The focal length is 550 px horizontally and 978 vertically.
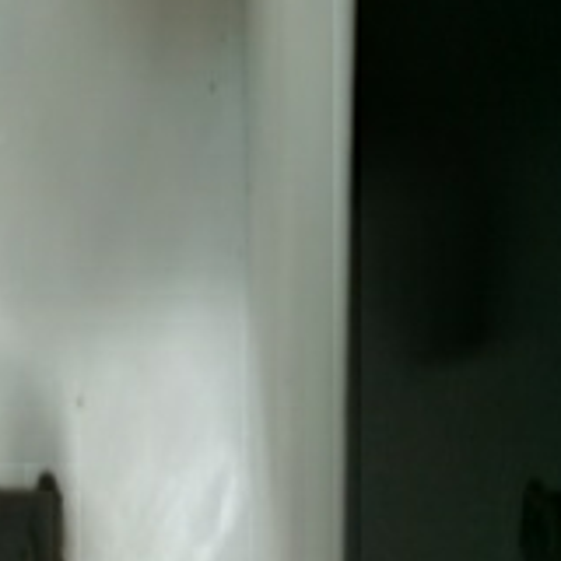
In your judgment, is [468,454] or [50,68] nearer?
[50,68]

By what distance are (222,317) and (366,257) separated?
0.071ft

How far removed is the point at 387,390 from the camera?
0.086 m

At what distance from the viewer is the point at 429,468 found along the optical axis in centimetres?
9.1

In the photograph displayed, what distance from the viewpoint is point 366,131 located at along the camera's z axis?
0.250ft

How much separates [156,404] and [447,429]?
0.150 ft

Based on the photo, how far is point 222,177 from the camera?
0.254ft

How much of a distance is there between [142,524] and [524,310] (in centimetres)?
6.3

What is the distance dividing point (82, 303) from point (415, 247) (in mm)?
48

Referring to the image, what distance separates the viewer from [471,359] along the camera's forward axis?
88 mm

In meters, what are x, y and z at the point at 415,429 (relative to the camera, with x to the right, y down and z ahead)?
(0.021, 0.013, 0.089)

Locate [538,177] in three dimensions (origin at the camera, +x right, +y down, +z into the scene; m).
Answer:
(0.038, -0.009, 0.083)

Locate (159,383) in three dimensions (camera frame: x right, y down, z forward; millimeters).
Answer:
(-18, 9, 82)

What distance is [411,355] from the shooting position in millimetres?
86

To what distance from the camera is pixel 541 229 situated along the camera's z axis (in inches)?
3.37

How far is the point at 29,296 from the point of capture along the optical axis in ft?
0.248

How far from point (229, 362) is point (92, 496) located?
2.4cm

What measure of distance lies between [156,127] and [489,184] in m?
0.048

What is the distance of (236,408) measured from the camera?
0.086 meters
